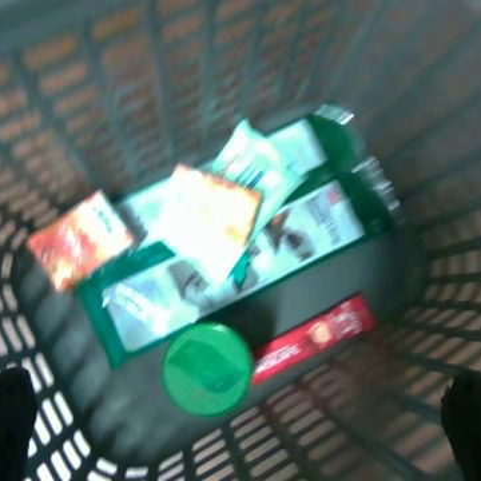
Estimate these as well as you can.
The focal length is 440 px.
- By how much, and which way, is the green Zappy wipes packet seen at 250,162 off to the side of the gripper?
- 1cm right
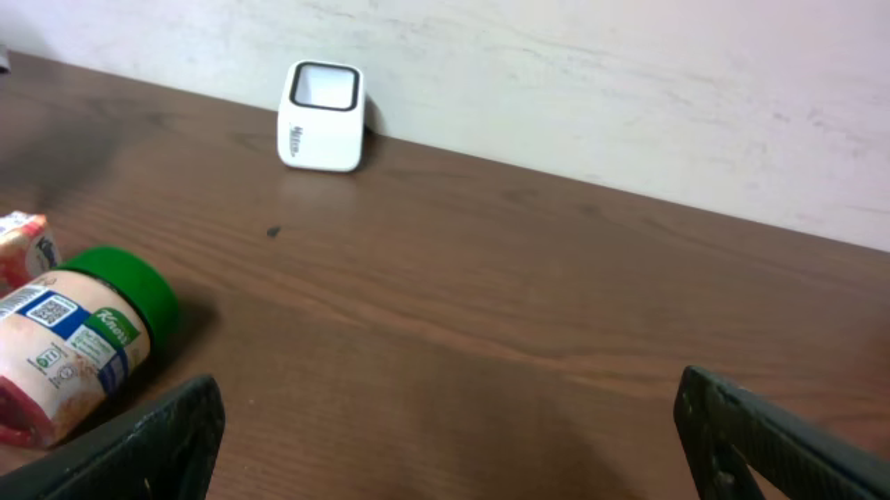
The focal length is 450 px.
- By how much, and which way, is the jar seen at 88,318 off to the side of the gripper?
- 17cm left
